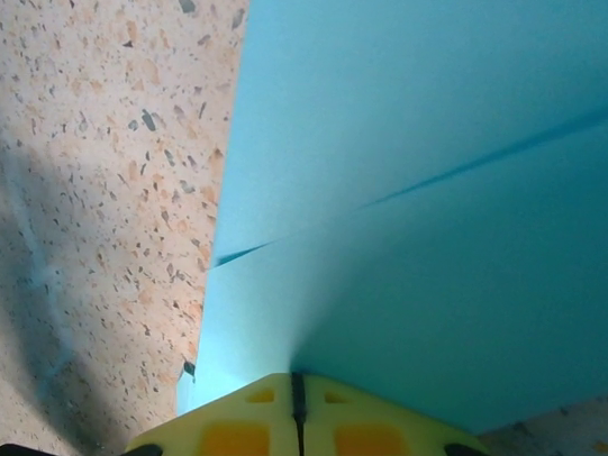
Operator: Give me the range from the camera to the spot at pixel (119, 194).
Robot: Roughly 0.111 m.
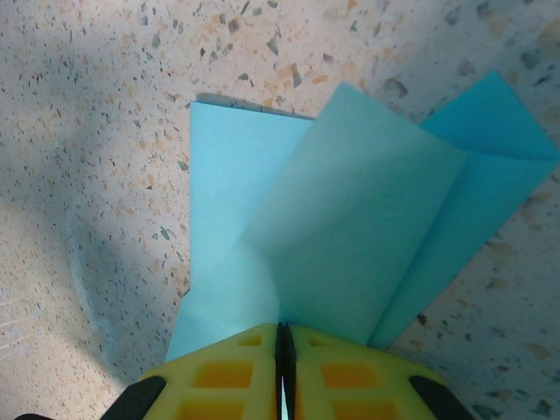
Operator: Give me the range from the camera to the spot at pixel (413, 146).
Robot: Roughly 0.062 m.
